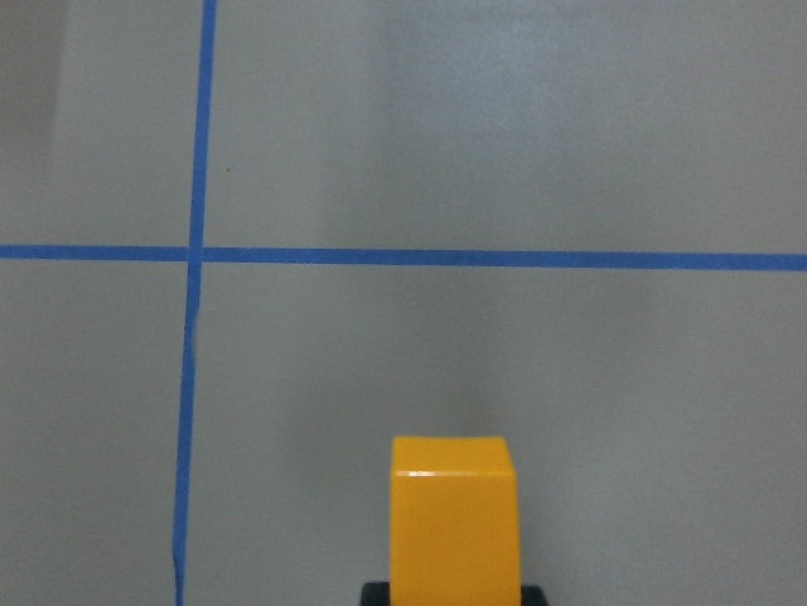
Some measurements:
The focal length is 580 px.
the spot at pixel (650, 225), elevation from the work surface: 0.0 cm
